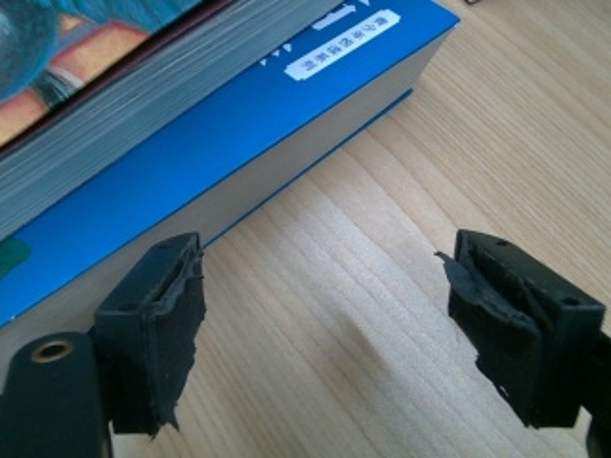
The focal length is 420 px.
Need to know the nearer one: the blue book seen at (176, 134) or the illustrated book seen at (33, 86). Return JSON.
Answer:
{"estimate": "illustrated book"}
camera-to-pixel (598, 245) minus camera-to-pixel (323, 298), in metres? Return JSON.
Answer:
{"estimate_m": 0.028}
Range to pixel (134, 136), in metres? Return JSON.
Answer:
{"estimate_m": 0.098}
Is pixel (333, 31) or pixel (186, 430) the nearer one? Return JSON.
Answer:
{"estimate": "pixel (186, 430)"}
Which is closer to where the photo was taken from, pixel (592, 388) or pixel (426, 422)? Return JSON.
Answer:
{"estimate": "pixel (592, 388)"}
In the actual world, the blue book seen at (176, 134) is how far from pixel (186, 430), in metres? Return JSON.
Answer:
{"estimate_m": 0.077}
